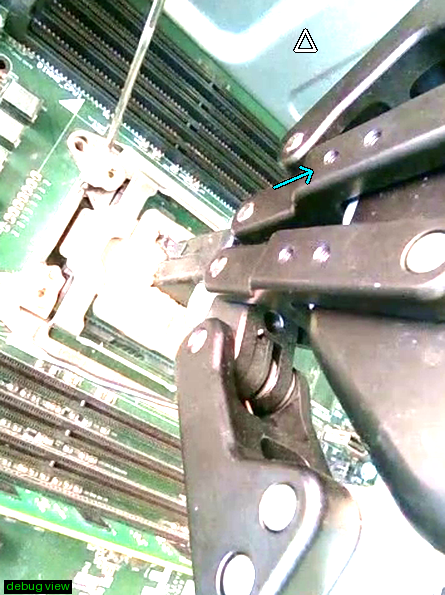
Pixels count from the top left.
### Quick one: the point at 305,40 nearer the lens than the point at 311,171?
no

